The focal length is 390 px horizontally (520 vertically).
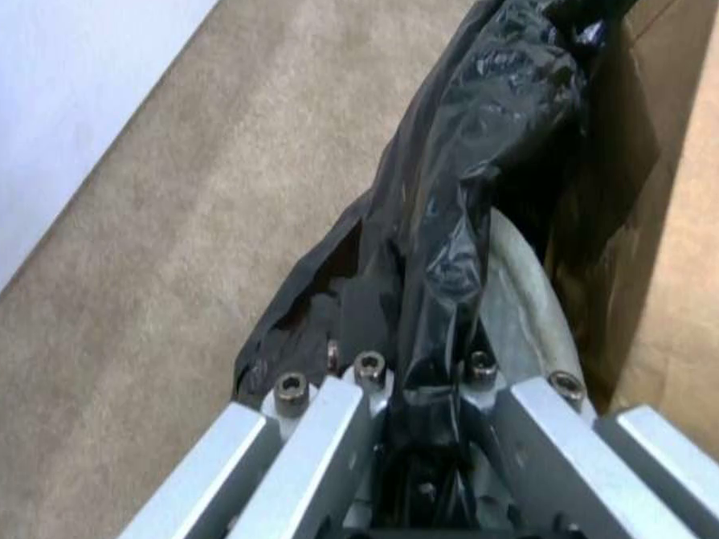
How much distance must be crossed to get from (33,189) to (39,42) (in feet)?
0.410

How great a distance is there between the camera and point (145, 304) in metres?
0.508

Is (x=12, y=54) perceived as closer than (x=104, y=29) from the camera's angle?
Yes

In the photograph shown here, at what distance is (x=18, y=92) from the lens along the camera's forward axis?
15.43 inches

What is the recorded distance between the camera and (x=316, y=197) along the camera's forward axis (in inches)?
25.73

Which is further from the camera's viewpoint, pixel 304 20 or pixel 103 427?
pixel 304 20

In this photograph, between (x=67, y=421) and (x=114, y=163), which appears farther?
(x=114, y=163)

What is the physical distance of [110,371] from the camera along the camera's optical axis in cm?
46.6

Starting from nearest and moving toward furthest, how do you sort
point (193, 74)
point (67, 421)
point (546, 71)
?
1. point (546, 71)
2. point (67, 421)
3. point (193, 74)

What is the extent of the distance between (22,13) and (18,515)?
36.4cm

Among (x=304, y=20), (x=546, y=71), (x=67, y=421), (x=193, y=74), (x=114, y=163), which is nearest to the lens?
(x=546, y=71)

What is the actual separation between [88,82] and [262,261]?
0.876 feet

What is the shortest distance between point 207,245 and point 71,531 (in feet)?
0.948

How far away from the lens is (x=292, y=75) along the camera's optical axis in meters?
0.752

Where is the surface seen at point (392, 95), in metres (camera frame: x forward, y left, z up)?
(0.814, -0.069, 0.269)

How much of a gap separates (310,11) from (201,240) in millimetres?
491

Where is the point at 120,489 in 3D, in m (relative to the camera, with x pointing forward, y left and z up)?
(0.424, 0.257, -0.178)

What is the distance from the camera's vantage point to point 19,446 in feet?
1.360

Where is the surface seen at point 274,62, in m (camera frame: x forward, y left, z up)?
(0.752, 0.161, 0.296)

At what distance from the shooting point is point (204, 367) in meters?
0.498

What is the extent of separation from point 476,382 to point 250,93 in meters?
0.696

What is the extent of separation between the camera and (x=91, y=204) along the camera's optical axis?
0.541m

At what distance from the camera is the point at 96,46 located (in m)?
0.477
